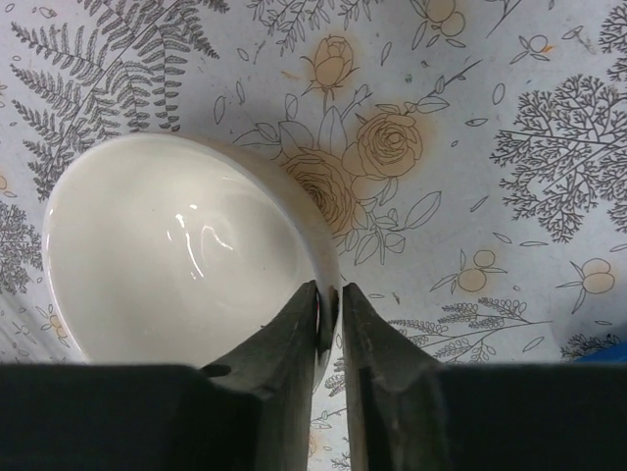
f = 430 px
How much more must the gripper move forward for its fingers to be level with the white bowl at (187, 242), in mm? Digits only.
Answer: 43
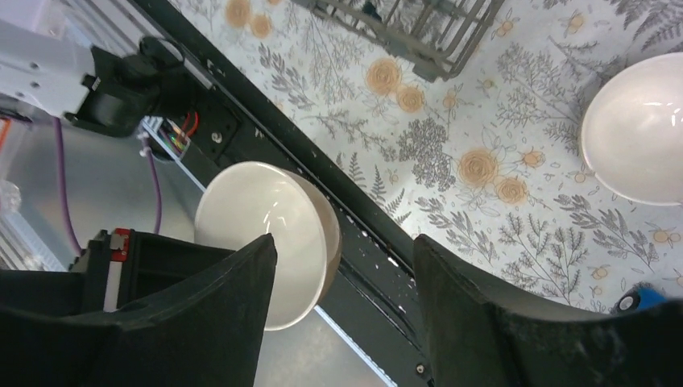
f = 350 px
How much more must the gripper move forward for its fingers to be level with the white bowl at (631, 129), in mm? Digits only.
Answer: 173
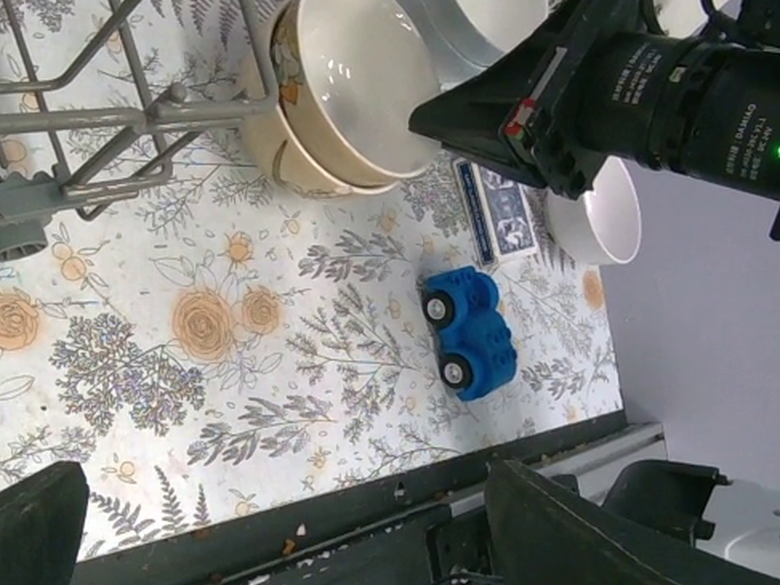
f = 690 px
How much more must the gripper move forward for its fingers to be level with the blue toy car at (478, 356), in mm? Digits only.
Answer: 251
